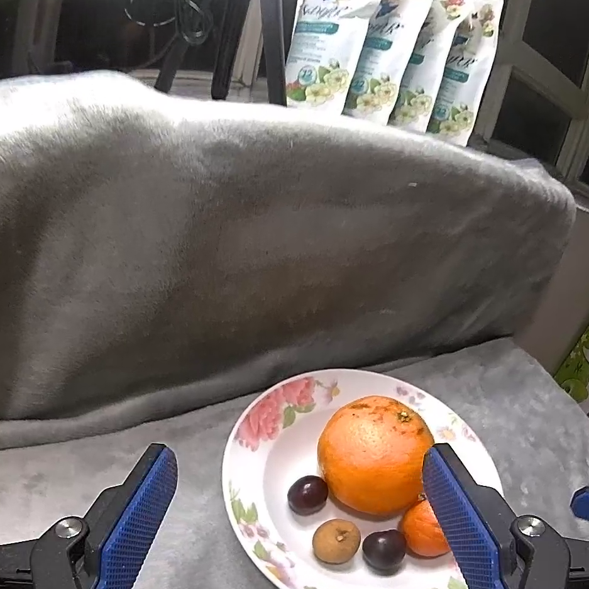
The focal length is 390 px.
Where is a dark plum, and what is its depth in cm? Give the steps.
Location: (308, 493)
Edge pixels: (288, 505), (327, 485)
Size in pixels = √((327 - 288)² + (505 - 485)²) = 44 px
Actual size ≈ 2.4 cm
Distance from the camera = focal length × actual size / size in pixels = 390 × 2.4 / 44 = 21.3 cm
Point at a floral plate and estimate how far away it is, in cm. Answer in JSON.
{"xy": [274, 439], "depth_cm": 23.8}
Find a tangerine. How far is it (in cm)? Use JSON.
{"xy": [375, 442], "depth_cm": 19.9}
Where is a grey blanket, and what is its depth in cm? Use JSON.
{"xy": [36, 261], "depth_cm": 16.2}
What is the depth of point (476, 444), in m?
0.247
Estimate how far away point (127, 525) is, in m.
0.078
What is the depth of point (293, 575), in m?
0.165
